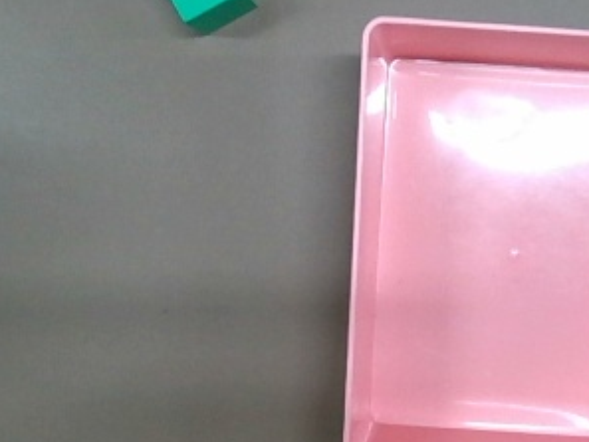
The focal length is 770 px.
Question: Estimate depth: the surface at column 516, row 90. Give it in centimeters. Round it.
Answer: 60 centimeters

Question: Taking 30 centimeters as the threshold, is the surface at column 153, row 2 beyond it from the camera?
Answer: yes

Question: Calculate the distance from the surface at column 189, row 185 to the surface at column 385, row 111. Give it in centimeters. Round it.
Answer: 17 centimeters

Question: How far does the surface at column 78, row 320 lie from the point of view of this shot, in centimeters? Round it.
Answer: 68 centimeters

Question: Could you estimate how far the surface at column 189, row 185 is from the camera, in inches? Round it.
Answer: 26 inches

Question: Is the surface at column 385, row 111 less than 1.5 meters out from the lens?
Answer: yes

